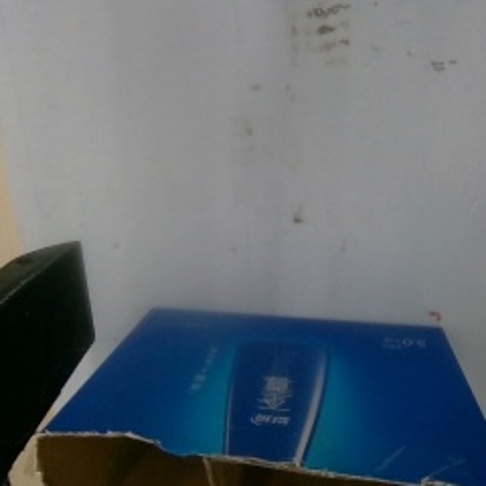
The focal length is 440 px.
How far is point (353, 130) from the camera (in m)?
0.318
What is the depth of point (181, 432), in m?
0.241
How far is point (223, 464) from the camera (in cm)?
23.1
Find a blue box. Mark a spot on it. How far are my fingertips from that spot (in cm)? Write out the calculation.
Where the fingertips would meet: pixel (297, 272), depth: about 11.4 cm
Blue box: pixel (314, 399), depth: about 26.8 cm
Forward = object depth - fingertip depth = 26.8 - 11.4 = 15.4 cm
Right of the fingertips: about 2.4 cm
Down from the fingertips: about 8.8 cm
Total distance = sqrt(forward^2 + right^2 + down^2) = sqrt(15.4^2 + 2.4^2 + 8.8^2) = 17.9 cm
